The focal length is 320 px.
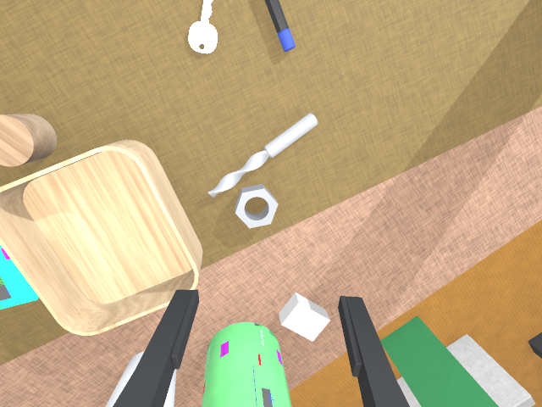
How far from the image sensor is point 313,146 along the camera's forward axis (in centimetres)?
27.8

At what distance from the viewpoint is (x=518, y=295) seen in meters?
1.535

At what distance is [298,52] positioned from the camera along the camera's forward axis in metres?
0.255

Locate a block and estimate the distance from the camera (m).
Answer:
(303, 317), 0.304 m

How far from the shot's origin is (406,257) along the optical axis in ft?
1.061

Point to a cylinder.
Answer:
(24, 139)

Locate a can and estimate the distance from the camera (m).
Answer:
[245,369], 0.260 m

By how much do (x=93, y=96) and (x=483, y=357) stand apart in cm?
178.0

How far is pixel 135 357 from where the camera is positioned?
0.314 metres

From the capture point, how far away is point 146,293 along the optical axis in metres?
0.286

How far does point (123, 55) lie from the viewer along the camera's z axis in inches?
9.48

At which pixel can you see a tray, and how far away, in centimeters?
[100, 236], 27.5 centimeters

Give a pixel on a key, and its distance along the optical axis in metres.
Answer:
(203, 31), 0.240 metres

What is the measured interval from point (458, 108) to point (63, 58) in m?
0.323

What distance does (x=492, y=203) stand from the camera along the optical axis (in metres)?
0.318

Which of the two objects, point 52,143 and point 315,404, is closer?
point 52,143

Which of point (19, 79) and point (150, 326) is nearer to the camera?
point (19, 79)

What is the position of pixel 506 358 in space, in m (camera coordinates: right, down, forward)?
(1.207, 0.791, 1.645)

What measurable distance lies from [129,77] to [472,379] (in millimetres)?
1421

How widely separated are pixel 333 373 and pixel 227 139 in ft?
5.148

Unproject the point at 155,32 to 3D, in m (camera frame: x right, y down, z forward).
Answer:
(-0.086, -0.127, 0.239)

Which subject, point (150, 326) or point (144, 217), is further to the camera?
point (150, 326)

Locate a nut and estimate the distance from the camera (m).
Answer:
(257, 217), 0.280 m
